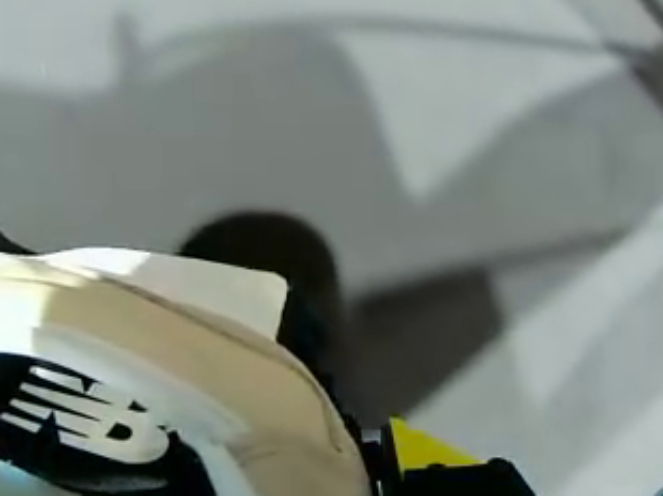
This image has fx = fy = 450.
the depth at the spot at [445, 16] in cm? No need to be exact. Digits only.
21
Which one's further back, the spot at [578, 403] or the spot at [309, 227]?
spot at [578, 403]
Estimate depth: the spot at [490, 415]. I need it in cm. No need to be exact. Digits only.
23
Depth to the spot at [396, 231], please. I need it in cm. No need to be exact. Digits only.
21
The spot at [289, 11] is less than 40 cm from camera, true? (Y/N)
Y
